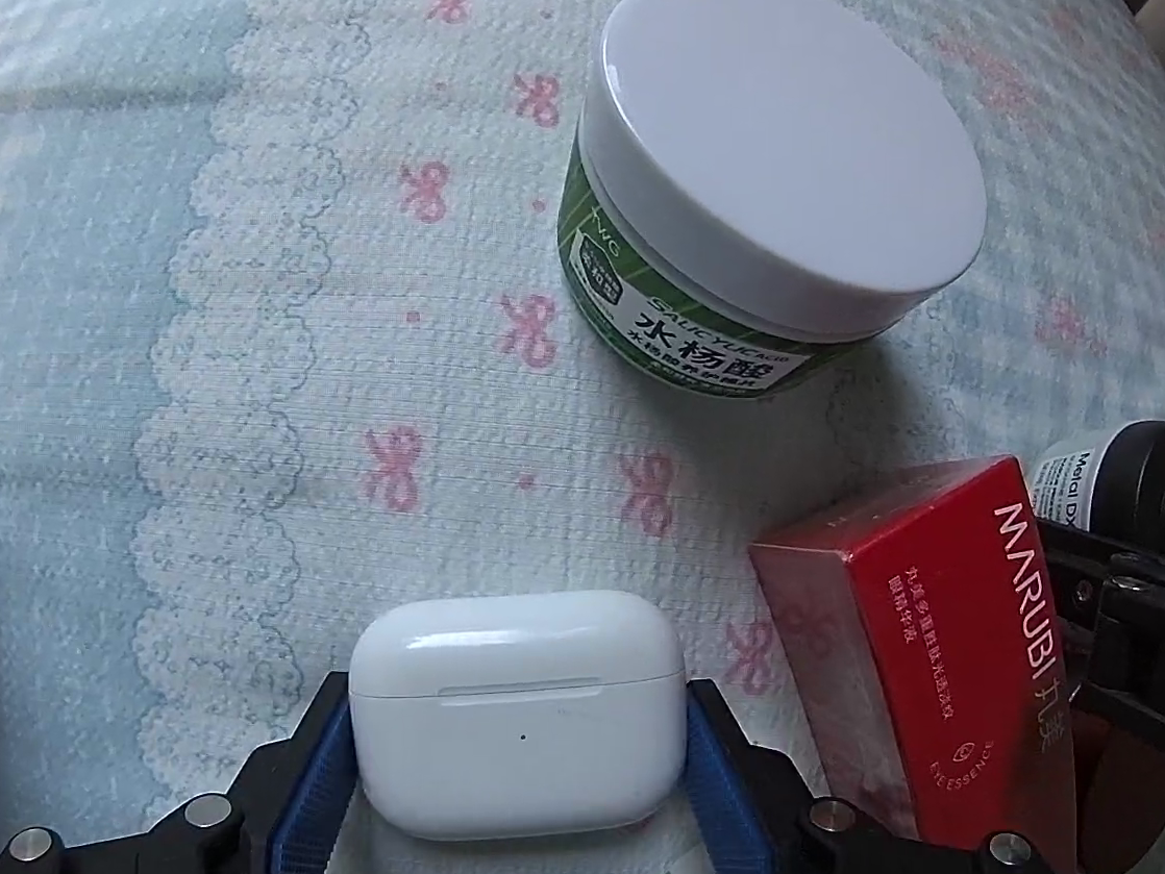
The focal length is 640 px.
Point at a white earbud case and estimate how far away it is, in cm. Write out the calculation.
Location: (509, 715)
Endpoints: (353, 725), (685, 706)
Apparent size = √((685 − 353)² + (725 − 706)²) = 333 px
True size ≈ 5.6 cm
Distance from the camera = focal length × true size ÷ apparent size = 640 × 5.6 ÷ 333 = 10.8 cm
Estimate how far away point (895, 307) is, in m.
0.08
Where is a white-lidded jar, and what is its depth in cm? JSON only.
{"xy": [769, 188], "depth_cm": 7.2}
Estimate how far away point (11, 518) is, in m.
0.11
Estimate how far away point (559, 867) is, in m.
0.12
